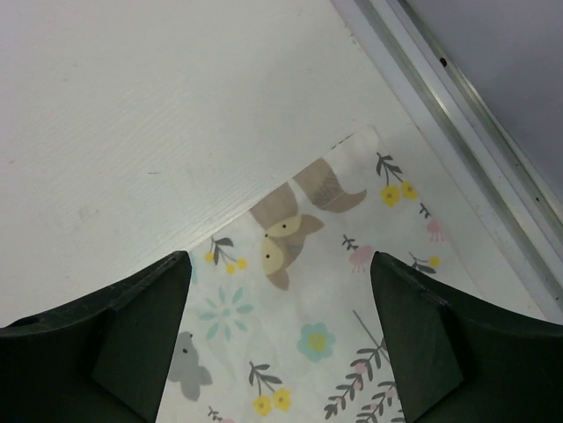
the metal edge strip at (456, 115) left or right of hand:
right
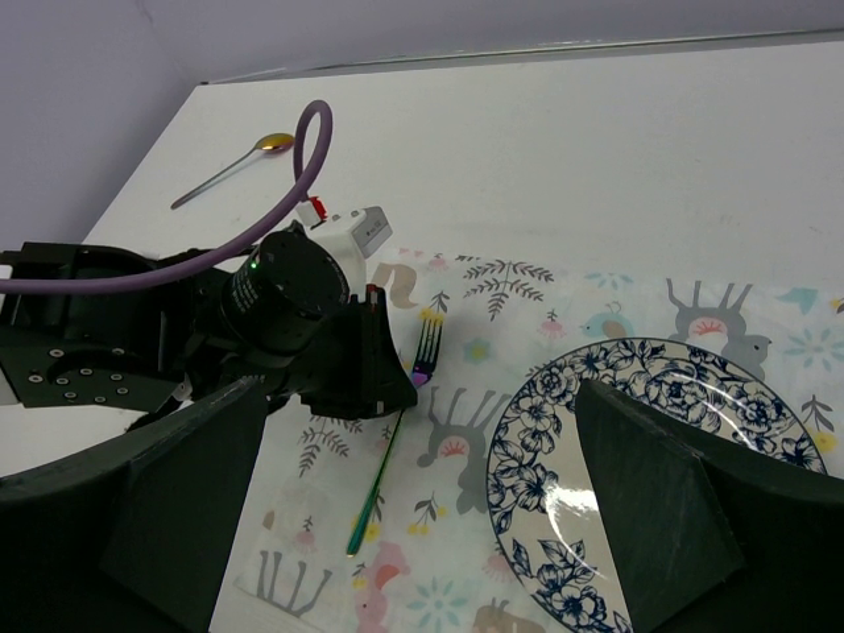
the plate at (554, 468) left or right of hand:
right
